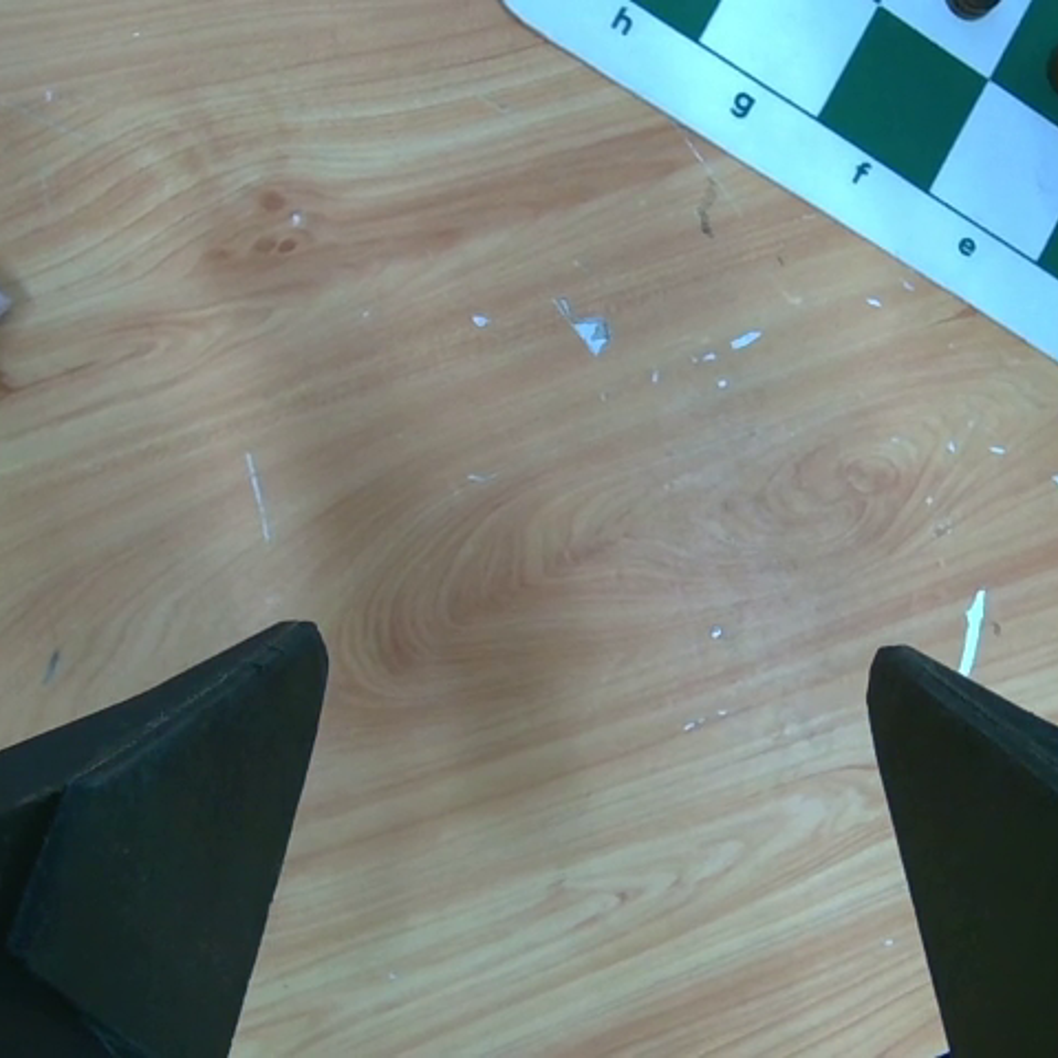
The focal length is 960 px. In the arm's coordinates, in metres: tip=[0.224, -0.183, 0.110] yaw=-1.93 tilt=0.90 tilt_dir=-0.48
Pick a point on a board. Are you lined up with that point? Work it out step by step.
Board: pixel (880, 100)
Where the gripper would land, going straight down: (536, 614)
Error right in the picture ≈ 0.090 m
Error up in the picture ≈ 0.141 m
Picture right, in the arm's axes = (cos(yaw), sin(yaw)) = (cos(-1.93), sin(-1.93)) = (-0.352, -0.936)
Picture up, in the arm's axes = (-sin(yaw), cos(yaw)) = (0.936, -0.352)
Move = error right · picture right + error up · picture up = 0.090 · (-0.352, -0.936) + 0.141 · (0.936, -0.352) = (0.100, -0.134) m
Target = tip + move = (0.224, -0.183) + (0.100, -0.134) = (0.324, -0.317) m
Length of the move = √(0.100² + (-0.134)²) = 0.167 m
Lined up (within 0.02 m)? 0.167 ≥ 0.02, so no
